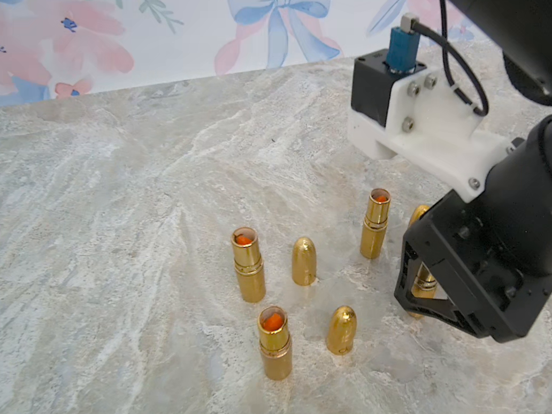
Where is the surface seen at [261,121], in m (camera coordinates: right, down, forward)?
(-0.011, -0.091, 0.440)

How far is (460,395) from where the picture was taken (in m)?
0.210

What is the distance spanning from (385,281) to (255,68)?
0.380 meters

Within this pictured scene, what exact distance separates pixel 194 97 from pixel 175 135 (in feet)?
0.236

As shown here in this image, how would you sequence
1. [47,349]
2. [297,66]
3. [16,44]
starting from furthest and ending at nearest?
1. [297,66]
2. [16,44]
3. [47,349]

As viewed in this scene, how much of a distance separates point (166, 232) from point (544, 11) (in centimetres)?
29.9

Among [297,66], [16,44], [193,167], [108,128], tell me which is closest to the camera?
[193,167]

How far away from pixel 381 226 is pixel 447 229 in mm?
120

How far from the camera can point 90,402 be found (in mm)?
239

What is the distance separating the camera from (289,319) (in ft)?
0.868

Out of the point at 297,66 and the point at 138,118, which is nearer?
the point at 138,118

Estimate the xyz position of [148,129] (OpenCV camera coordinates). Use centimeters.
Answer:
(-12.6, -7.4, 43.2)

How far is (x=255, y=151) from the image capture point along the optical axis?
40.3cm

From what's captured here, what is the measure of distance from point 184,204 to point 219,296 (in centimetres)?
10.1

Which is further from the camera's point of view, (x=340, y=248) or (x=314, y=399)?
(x=340, y=248)

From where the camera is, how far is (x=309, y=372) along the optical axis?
235mm

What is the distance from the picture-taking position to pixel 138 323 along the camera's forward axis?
27.3 cm

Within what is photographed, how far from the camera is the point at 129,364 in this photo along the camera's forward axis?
253 mm

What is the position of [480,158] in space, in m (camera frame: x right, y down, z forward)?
(0.103, -0.024, 0.167)

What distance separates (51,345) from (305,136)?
0.921 feet

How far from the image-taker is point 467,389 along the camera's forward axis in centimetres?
21.2

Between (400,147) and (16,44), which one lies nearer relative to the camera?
(400,147)

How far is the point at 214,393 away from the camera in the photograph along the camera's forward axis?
23.3 centimetres
